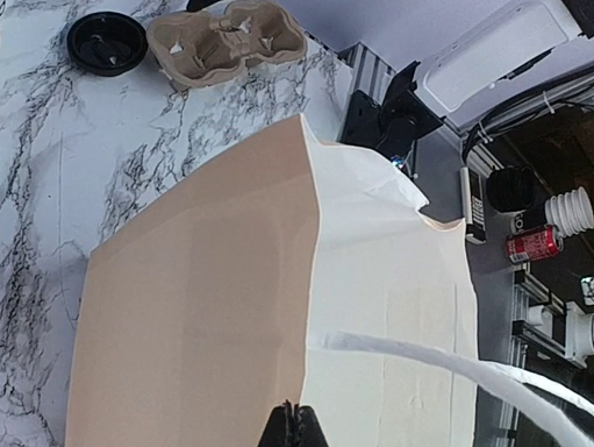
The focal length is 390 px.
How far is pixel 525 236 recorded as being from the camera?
2.253 feet

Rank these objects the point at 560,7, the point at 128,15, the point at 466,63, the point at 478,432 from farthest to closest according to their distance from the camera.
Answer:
the point at 478,432
the point at 128,15
the point at 466,63
the point at 560,7

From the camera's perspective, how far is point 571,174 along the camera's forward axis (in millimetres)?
2659

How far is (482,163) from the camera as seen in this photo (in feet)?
2.428

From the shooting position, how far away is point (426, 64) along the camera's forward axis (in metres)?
0.410

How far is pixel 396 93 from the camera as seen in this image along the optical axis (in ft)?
1.420

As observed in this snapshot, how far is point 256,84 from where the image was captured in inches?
18.55

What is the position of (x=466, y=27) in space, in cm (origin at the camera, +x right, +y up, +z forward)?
(27.9, 31.9, 54.7)

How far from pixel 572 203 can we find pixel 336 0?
583 millimetres

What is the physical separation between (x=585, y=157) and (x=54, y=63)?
130.97 inches

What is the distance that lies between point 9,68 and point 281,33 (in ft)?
1.112

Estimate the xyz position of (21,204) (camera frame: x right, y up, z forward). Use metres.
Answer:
(-0.246, 0.016, 0.291)

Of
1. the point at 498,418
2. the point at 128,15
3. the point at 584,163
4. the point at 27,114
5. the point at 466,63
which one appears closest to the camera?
the point at 27,114

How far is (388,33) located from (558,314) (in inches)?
30.17

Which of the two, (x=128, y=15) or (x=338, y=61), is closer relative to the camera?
(x=128, y=15)

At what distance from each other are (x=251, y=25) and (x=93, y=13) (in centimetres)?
20.8

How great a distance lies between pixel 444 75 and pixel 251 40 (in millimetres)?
257

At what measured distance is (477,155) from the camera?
735 mm

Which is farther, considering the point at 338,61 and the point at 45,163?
the point at 338,61

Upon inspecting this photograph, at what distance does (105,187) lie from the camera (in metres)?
0.340

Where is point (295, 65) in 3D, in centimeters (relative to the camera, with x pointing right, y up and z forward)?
(-0.1, 22.0, 52.0)

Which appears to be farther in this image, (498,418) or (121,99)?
(498,418)

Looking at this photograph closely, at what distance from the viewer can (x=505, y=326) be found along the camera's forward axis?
2.165 ft
